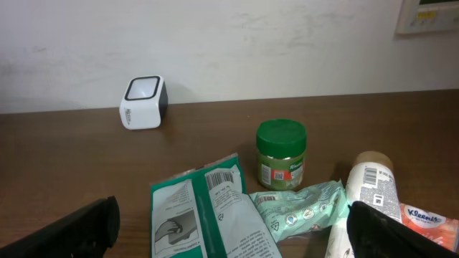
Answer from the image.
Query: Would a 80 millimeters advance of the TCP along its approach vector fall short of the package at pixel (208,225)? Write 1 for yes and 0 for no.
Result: 1
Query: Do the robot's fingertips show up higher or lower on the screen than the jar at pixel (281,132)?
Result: The robot's fingertips are lower in the photo.
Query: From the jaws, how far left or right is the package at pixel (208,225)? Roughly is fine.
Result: 2 centimeters left.
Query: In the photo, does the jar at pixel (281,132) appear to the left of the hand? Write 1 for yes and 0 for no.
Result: 0
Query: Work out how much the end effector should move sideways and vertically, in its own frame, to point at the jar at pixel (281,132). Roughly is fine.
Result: Move the gripper 7 centimeters right and 6 centimeters down.
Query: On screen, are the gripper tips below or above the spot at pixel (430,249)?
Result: The gripper tips appear above the spot at pixel (430,249) in the picture.
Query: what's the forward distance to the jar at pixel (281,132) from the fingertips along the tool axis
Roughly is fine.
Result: 21 centimeters along the approach axis.
